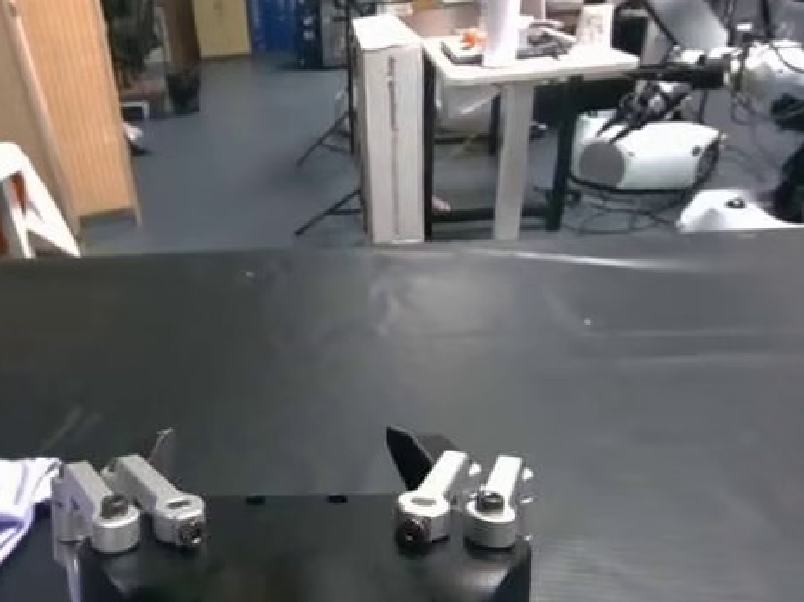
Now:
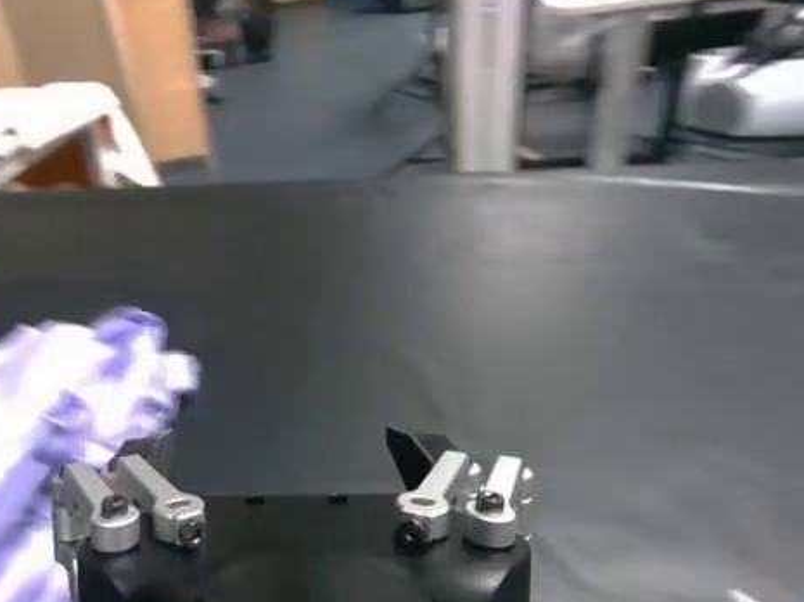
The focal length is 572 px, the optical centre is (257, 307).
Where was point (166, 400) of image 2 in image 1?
hidden
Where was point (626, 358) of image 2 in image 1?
[731, 536]
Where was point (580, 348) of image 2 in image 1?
[673, 516]
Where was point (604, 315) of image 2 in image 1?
[697, 471]
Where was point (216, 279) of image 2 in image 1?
[259, 395]
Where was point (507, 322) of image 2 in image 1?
[584, 473]
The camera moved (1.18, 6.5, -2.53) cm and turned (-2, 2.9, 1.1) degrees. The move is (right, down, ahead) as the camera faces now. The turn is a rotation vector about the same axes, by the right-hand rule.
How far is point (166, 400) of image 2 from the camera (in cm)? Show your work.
In image 1: hidden, so can't triangulate
Depth ≈ 29.1 cm
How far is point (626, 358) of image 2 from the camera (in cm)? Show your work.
In image 1: (731, 536)
Lens distortion: small
With the camera's turn undone = (731, 536) rotated by (2, -2.9, -1.1) degrees = (682, 496)
Disparity in y = 496 - 358 = 138 px
Pixels from centre = 496 - 307 = 189 px
Depth = (focal length * move down - pixels from centre * move ahead) / disparity = (572 * 6.5 - 189 * (-2.53)) / 138 = (3718 - (-478.17)) / 138 = 4196.17 / 138 = 30.4 cm
